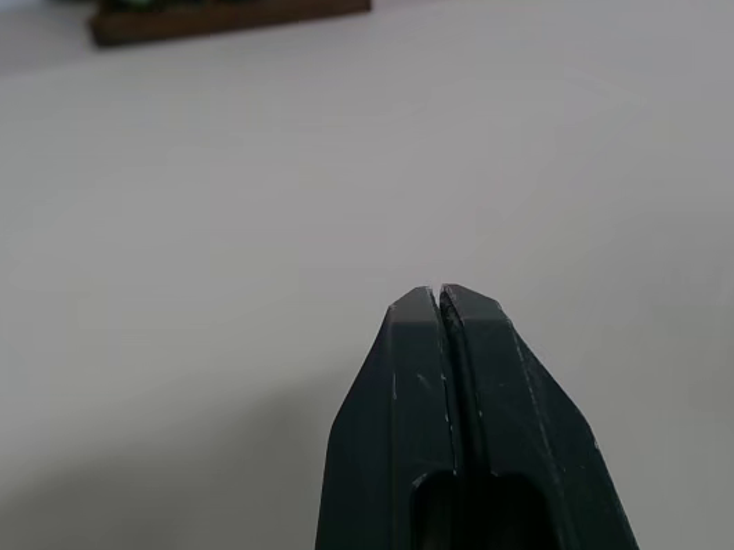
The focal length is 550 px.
Query: Taking 0.2 m as the threshold, is the surface at 431,412 beyond it from the camera?
Result: no
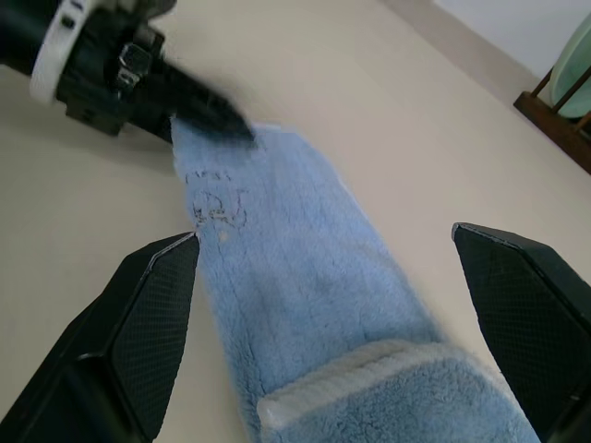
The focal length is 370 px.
Query: Taking 0.28 m as the threshold, is the surface at 45,41 beyond it from the camera?
Result: no
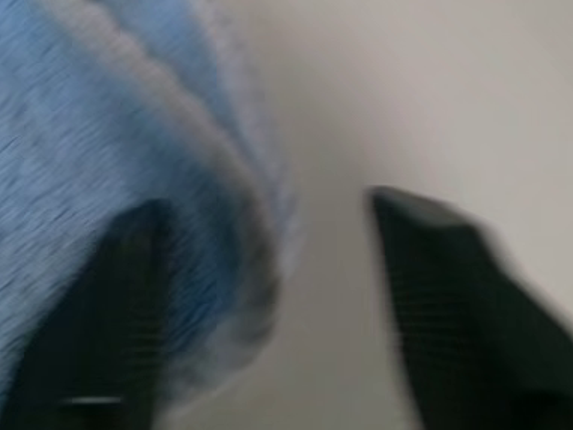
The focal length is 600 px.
Query: Taking 0.04 m as the threshold, is the surface at 125,293 beyond it from the camera?
Result: yes
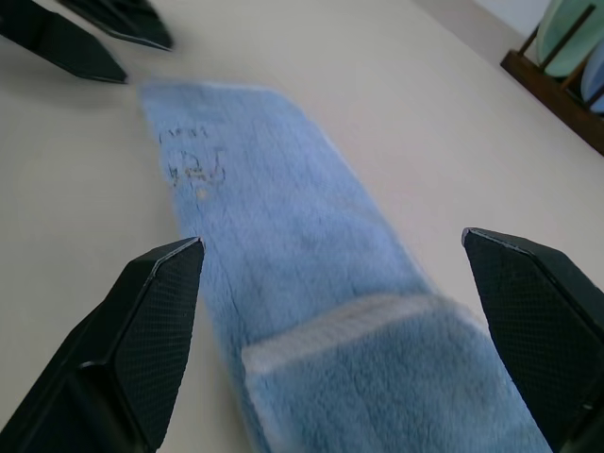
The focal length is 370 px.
Query: Taking 0.2 m as the threshold, is the surface at 586,139 beyond it from the camera?
Result: yes
